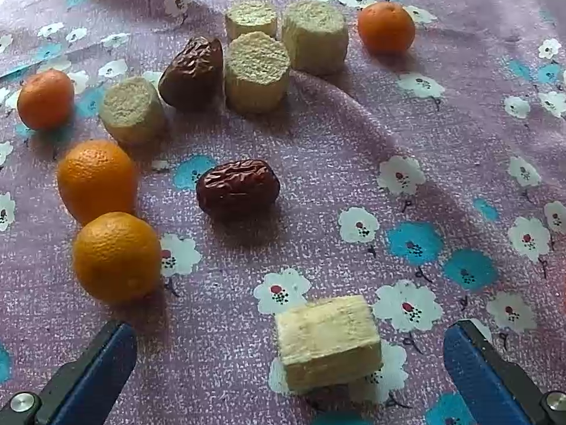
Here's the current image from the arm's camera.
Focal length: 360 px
Operator: How much jaw opening does the red date seen at (234, 189) require? (Unit: centimeters) Just the number.
Robot: 2.1
Operator: Give me a length estimate for the red date seen at (234, 189). (Unit: centimeters) Just the number.
Robot: 3.1
Operator: How far do you reckon the mandarin seen at (96, 176) is from the red date seen at (234, 189)? (Unit: centimeters) Just the number.
Robot: 5.2
